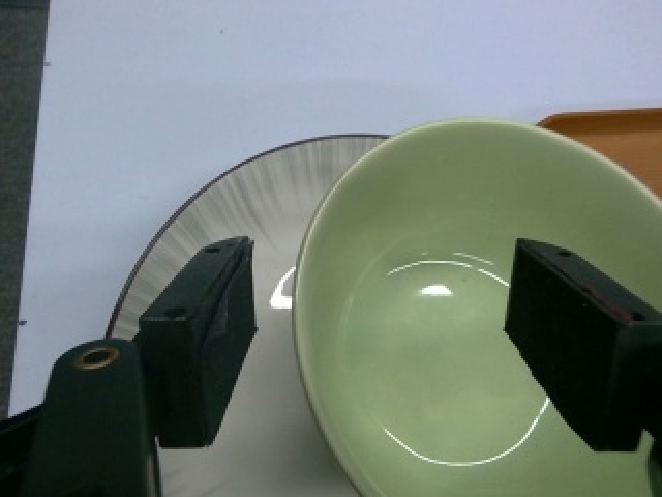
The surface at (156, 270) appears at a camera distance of 148 millimeters.
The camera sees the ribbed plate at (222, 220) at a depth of 165 millimeters.
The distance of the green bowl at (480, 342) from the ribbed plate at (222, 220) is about 109 millimeters.
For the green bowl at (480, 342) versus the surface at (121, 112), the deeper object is the surface at (121, 112).
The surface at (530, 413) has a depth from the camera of 163 millimeters.
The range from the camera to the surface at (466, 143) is 141 millimeters.
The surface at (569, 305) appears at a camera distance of 80 millimeters.
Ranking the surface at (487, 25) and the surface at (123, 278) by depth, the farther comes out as the surface at (487, 25).
